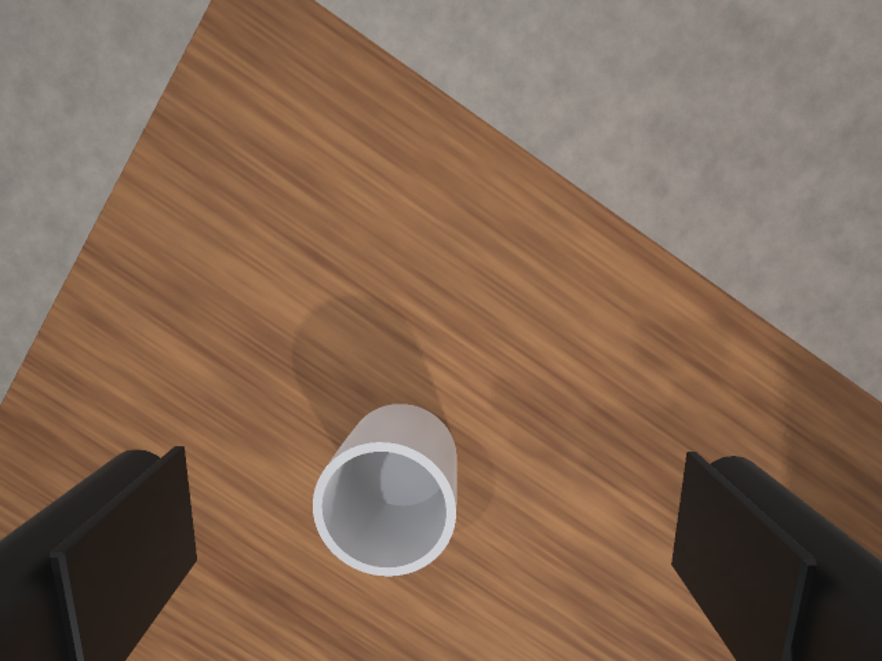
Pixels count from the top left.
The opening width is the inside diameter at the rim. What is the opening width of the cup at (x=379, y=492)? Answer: Approximately 2.5 inches.
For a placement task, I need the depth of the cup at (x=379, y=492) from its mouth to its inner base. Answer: Approximately 2.3 inches.
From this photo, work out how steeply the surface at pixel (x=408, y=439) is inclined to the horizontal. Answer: Approximately 90°.
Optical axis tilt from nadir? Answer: Approximately 10°.
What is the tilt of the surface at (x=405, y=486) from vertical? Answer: Approximately 90°.
